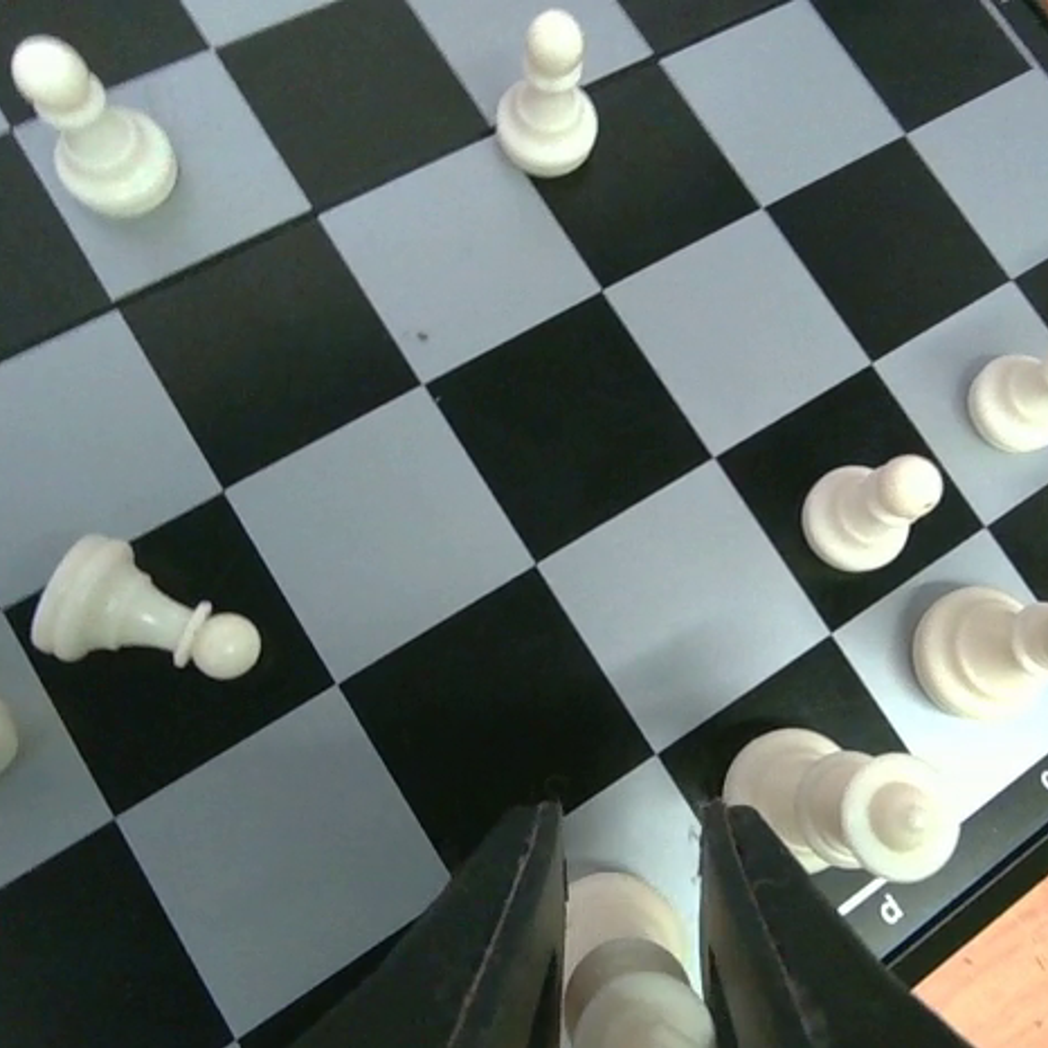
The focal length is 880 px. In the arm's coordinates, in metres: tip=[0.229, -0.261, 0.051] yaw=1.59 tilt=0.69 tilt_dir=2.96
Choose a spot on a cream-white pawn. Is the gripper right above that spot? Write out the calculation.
Cream-white pawn: pixel (543, 113)
Spot straight below the gripper: (606, 841)
Offset right in the image: about -0.012 m
Offset up in the image: about 0.104 m
Image right, in the arm's axes = (cos(yaw), sin(yaw)) = (cos(1.59), sin(1.59)) = (-0.019, 1.000)
Image up, in the arm's axes = (-sin(yaw), cos(yaw)) = (-1.000, -0.019)
Move = offset right * image right + offset up * image up = -0.012 * (-0.019, 1.000) + 0.104 * (-1.000, -0.019) = (-0.104, -0.014) m
New position = tip + move = (0.229, -0.261) + (-0.104, -0.014) = (0.125, -0.275) m
Distance to move = sqrt((-0.104)^2 + (-0.014)^2) = 0.105 m
Lined up (within 0.02 m)? 0.105 >= 0.02, so no
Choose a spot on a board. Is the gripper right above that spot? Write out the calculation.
Board: pixel (464, 421)
Spot straight below the gripper: (606, 841)
Offset right in the image: about -0.022 m
Offset up in the image: about 0.058 m
Image right, in the arm's axes = (cos(yaw), sin(yaw)) = (cos(1.59), sin(1.59)) = (-0.019, 1.000)
Image up, in the arm's axes = (-sin(yaw), cos(yaw)) = (-1.000, -0.019)
Move = offset right * image right + offset up * image up = -0.022 * (-0.019, 1.000) + 0.058 * (-1.000, -0.019) = (-0.058, -0.023) m
New position = tip + move = (0.229, -0.261) + (-0.058, -0.023) = (0.171, -0.284) m
Distance to move = sqrt((-0.058)^2 + (-0.023)^2) = 0.062 m
Lined up (within 0.02 m)? 0.062 >= 0.02, so no
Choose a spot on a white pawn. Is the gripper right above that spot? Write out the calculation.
White pawn: pixel (113, 151)
Spot straight below the gripper: (606, 841)
Offset right in the image: about -0.070 m
Offset up in the image: about 0.091 m
Image right, in the arm's axes = (cos(yaw), sin(yaw)) = (cos(1.59), sin(1.59)) = (-0.019, 1.000)
Image up, in the arm's axes = (-sin(yaw), cos(yaw)) = (-1.000, -0.019)
Move = offset right * image right + offset up * image up = -0.070 * (-0.019, 1.000) + 0.091 * (-1.000, -0.019) = (-0.090, -0.072) m
New position = tip + move = (0.229, -0.261) + (-0.090, -0.072) = (0.139, -0.333) m
Distance to move = sqrt((-0.090)^2 + (-0.072)^2) = 0.115 m
Lined up (within 0.02 m)? 0.115 >= 0.02, so no
